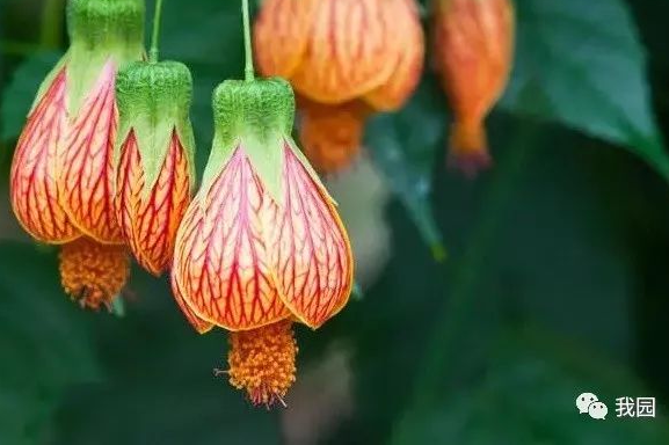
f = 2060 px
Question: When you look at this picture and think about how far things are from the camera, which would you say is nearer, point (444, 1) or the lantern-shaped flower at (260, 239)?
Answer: lantern-shaped flower at (260, 239)

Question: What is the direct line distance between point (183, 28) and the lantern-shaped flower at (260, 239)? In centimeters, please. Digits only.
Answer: 7.9

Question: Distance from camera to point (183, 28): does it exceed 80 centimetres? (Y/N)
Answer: N

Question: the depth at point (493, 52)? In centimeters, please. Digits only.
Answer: 33.9

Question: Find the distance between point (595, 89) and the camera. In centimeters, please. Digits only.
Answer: 34.6

